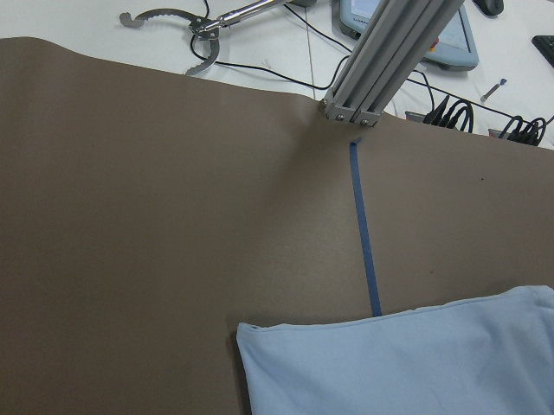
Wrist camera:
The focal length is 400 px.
> Would you say pixel (280, 32) lies more than 370 millimetres from where the camera is? Answer yes or no.
yes
> What is the distance between the camera and pixel (523, 173)? A rough figure will do. Write numbers in words.
five hundred forty-nine millimetres
> Pixel (345, 145) and pixel (244, 235): which one is nearer to the camera?
pixel (244, 235)
> Distance from camera: which is greater, pixel (120, 76) or pixel (462, 373)?
pixel (120, 76)
> What distance separates pixel (280, 32) from pixel (168, 79)? A rough figure will do. Write numbers in words.
three hundred forty millimetres
